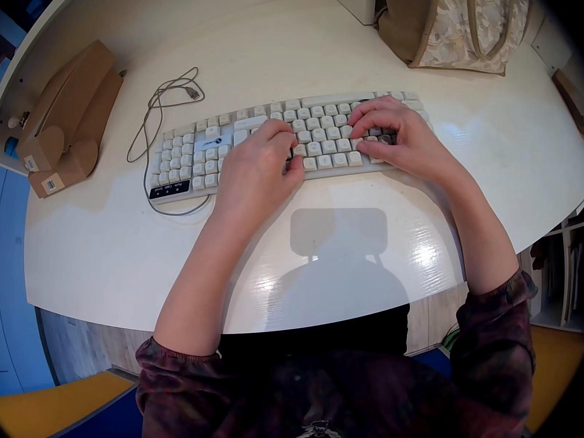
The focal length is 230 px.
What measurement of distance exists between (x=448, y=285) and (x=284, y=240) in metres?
0.233

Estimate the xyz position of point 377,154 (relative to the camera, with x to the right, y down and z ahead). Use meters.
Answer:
(0.098, -0.072, 0.235)

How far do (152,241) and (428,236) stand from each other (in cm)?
39.1

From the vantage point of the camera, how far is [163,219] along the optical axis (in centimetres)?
29.6

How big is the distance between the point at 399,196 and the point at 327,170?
0.101 metres

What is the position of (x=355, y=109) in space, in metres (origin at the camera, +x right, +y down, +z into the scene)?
(0.082, -0.134, 0.248)

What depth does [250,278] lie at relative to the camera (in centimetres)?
26.6

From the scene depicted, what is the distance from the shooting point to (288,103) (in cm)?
28.0

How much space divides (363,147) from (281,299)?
0.206m

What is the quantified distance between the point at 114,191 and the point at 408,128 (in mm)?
463

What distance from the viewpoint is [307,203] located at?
0.908ft

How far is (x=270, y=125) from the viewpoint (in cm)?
21.9

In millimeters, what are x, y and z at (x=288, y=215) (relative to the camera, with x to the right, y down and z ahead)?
(-5, -4, 277)

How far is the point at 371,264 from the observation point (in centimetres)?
25.7

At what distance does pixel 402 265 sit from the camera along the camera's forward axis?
25.1cm

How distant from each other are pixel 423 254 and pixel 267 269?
19.9 centimetres

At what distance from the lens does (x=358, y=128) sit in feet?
0.800

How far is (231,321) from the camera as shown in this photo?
261 mm
